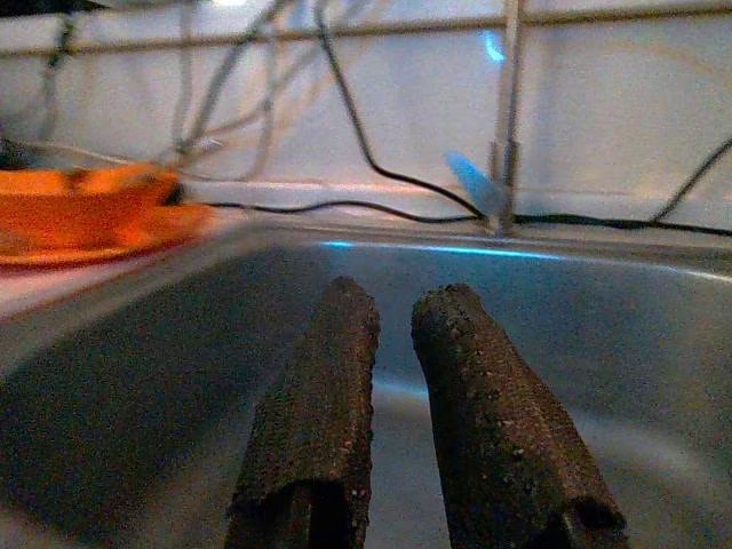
[INFO] real distance the chrome faucet seen at column 504, row 125 to pixel column 102, row 350 (centimetres): 37
[INFO] lens-to-chrome faucet seen at column 504, row 125 distance (centimetres): 42
[INFO] pixel column 102, row 350 observed depth (centimetres): 29
[INFO] further back: pixel column 21, row 299 or pixel column 361, row 238: pixel column 361, row 238
[INFO] pixel column 614, row 96 distance from viewpoint (centimetres): 43
[INFO] pixel column 553, row 271 camera depth (centimetres): 40
